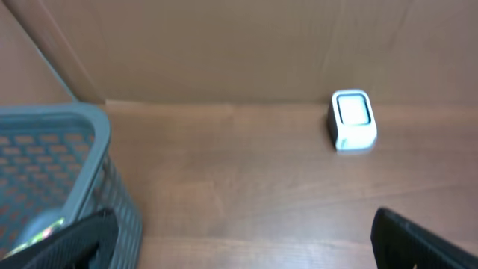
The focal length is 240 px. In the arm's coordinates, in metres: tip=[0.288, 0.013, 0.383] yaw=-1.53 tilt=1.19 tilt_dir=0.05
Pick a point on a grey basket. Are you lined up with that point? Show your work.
Grey basket: at (58, 174)
Where the gripper would land if it went straight down: below the image
Gap right in the image ≈ -0.310 m
Gap up in the image ≈ 0.180 m
Image right, in the arm's axes = (cos(yaw), sin(yaw)) = (cos(-1.53), sin(-1.53)) = (0.041, -0.999)
Image up, in the arm's axes = (-sin(yaw), cos(yaw)) = (0.999, 0.041)
Move = gap right · image right + gap up · image up = -0.310 · (0.041, -0.999) + 0.180 · (0.999, 0.041) = (0.167, 0.317) m
Target = tip + move = (0.288, 0.013) + (0.167, 0.317) = (0.455, 0.330) m
Distance to move = √(0.167² + 0.317²) = 0.358 m
Lined up (within 0.02 m)? 0.358 ≥ 0.02, so no
